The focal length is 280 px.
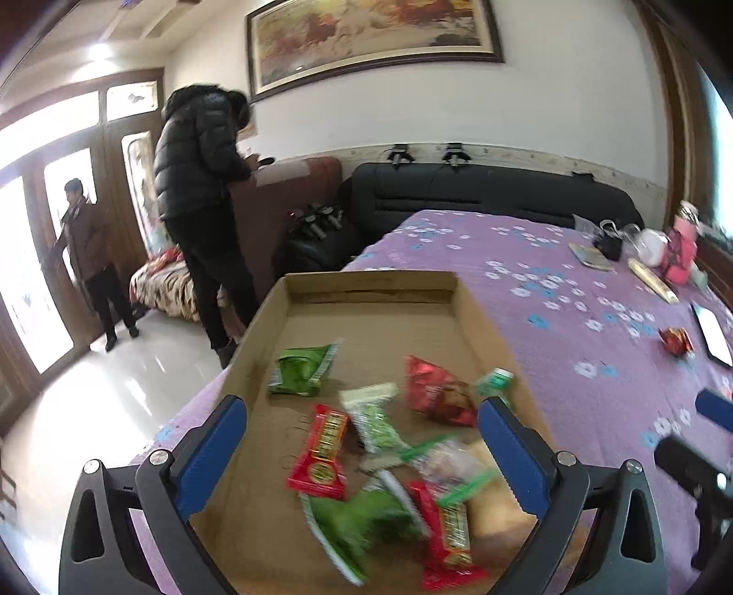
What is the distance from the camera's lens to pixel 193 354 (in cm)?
145.9

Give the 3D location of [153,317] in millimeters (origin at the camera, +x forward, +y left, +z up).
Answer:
(1889, 1746, -16)

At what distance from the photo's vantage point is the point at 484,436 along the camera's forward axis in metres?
0.097

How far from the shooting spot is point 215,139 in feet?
2.588

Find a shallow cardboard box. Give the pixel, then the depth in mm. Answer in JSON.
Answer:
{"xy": [366, 286], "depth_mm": 316}

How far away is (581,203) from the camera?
43.31 inches

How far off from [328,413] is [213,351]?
5.086ft

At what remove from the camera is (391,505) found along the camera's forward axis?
114mm

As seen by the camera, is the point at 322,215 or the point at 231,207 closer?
the point at 231,207

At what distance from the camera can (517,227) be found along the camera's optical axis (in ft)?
1.931

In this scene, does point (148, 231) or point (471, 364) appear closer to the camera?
point (471, 364)

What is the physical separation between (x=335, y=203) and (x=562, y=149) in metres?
1.504

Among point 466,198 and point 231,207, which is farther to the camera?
point 466,198

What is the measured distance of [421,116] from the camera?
1416mm

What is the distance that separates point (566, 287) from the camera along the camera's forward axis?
1.099ft

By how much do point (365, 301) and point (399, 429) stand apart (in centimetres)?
17.0

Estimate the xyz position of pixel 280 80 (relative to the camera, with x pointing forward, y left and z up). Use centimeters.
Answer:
(153.5, 62.9, 181.6)

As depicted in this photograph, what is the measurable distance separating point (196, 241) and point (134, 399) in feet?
3.267

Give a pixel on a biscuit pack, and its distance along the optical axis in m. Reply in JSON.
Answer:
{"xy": [495, 499], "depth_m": 0.118}
